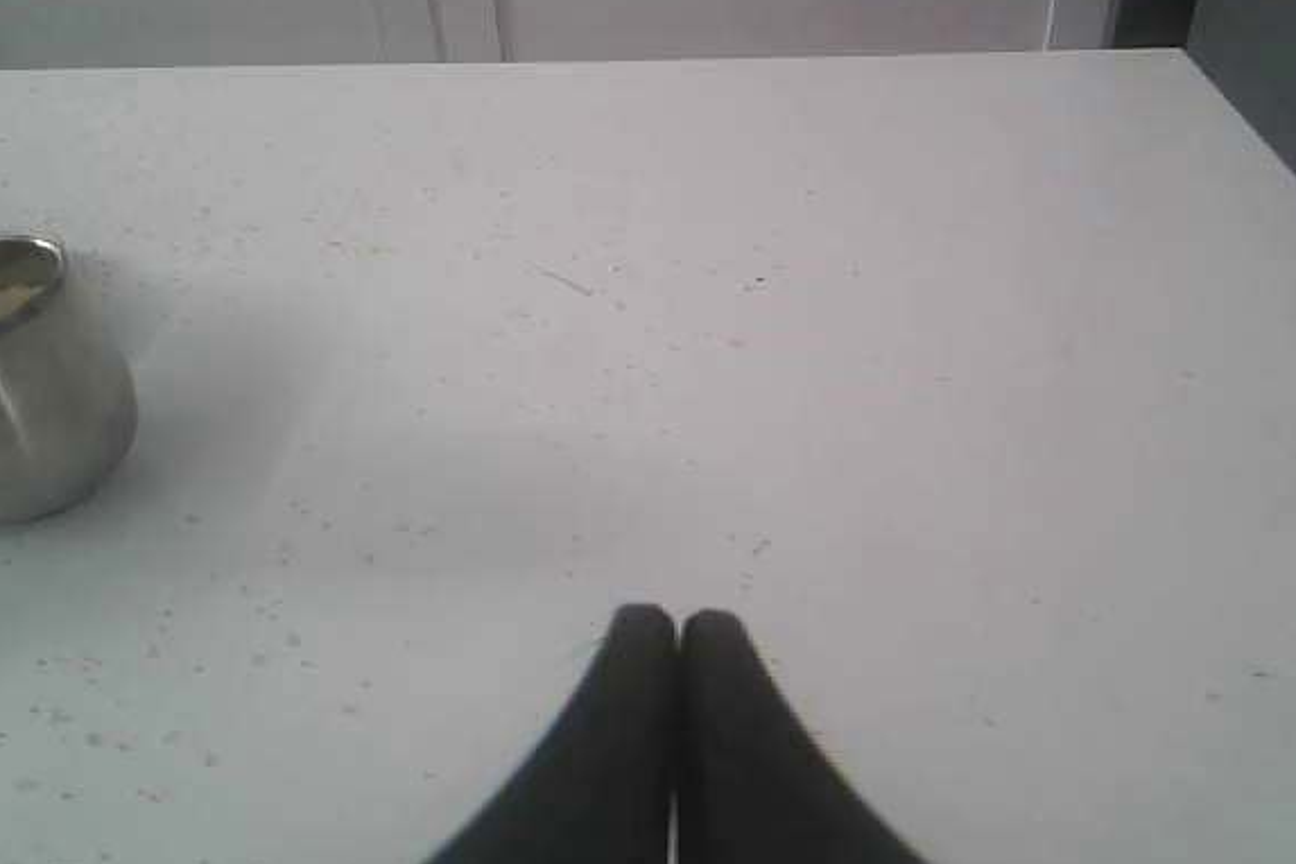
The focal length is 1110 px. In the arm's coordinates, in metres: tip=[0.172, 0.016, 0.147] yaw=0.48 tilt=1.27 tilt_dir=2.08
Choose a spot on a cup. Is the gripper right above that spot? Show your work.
Cup: pixel (37, 385)
Spot straight below the gripper: below the image
Gap right in the image: about -0.199 m
Gap up in the image: about 0.197 m
Image right, in the arm's axes = (cos(yaw), sin(yaw)) = (cos(0.48), sin(0.48)) = (0.887, 0.462)
Image up, in the arm's axes = (-sin(yaw), cos(yaw)) = (-0.462, 0.887)
Move = gap right * image right + gap up * image up = -0.199 * (0.887, 0.462) + 0.197 * (-0.462, 0.887) = (-0.268, 0.083) m
Target = tip + move = (0.172, 0.016) + (-0.268, 0.083) = (-0.096, 0.099) m
Distance to move = sqrt((-0.268)^2 + 0.083^2) = 0.281 m
Lined up (within 0.02 m)? 0.281 >= 0.02, so no
